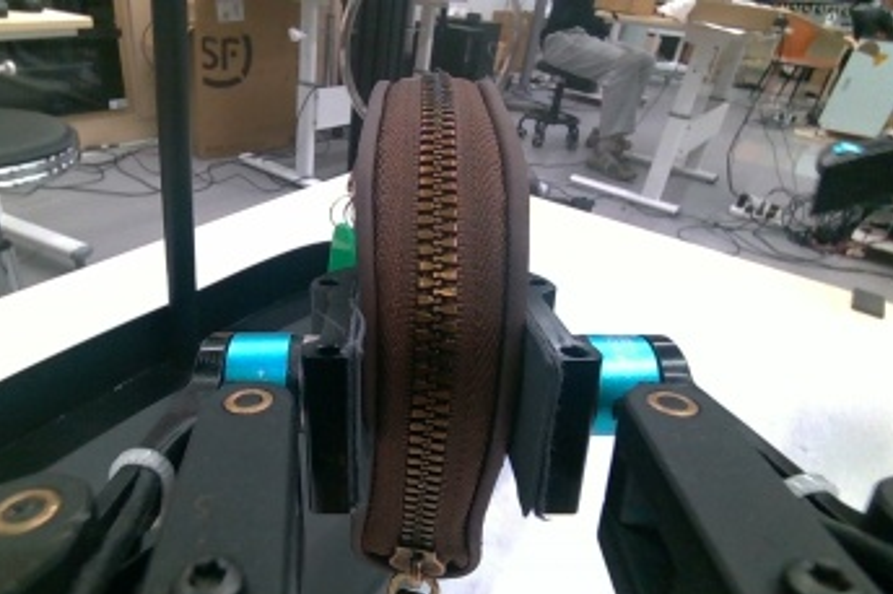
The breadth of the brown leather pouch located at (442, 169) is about two centimetres.
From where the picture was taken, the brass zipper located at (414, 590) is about ten centimetres away.
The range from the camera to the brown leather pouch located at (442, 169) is nine centimetres.
